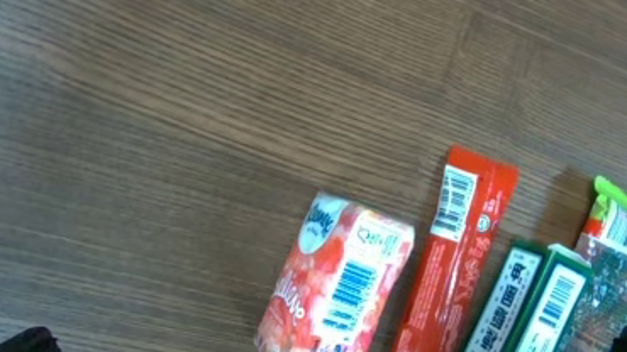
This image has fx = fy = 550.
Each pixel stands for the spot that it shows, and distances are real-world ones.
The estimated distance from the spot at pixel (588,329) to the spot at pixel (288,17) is 19.9 centimeters.
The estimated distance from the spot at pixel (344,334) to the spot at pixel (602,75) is 18.9 centimeters.
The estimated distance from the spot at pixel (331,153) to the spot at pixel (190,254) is 7.3 centimeters.
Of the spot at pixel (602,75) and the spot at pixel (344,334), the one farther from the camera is the spot at pixel (602,75).
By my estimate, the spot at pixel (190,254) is 23.2 centimeters from the camera.
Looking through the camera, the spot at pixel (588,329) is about 25.4 centimeters away.
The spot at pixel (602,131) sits 27.3 centimeters from the camera.
